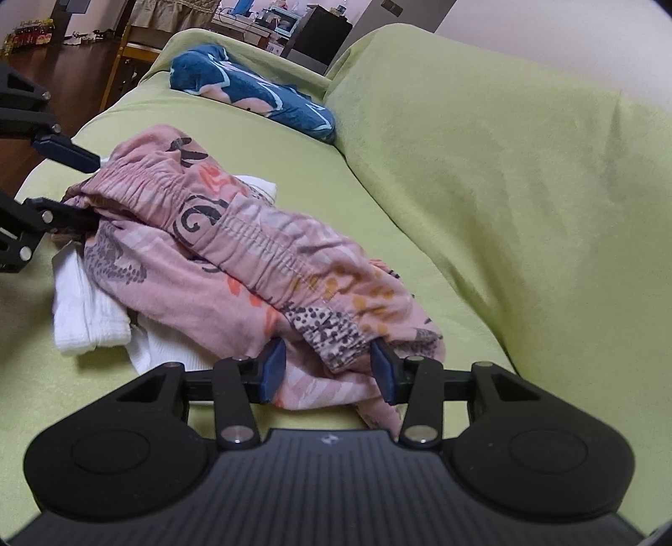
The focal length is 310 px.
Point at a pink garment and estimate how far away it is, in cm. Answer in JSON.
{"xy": [235, 251], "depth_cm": 12.3}
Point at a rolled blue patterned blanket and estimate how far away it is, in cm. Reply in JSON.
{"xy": [251, 92], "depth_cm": 63.7}
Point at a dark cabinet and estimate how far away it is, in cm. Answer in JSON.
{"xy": [323, 33], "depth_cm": 177.4}
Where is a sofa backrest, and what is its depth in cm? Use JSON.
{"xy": [504, 167], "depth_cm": 42.7}
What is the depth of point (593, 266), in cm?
30.1
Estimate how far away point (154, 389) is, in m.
0.076
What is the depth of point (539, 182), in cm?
37.8
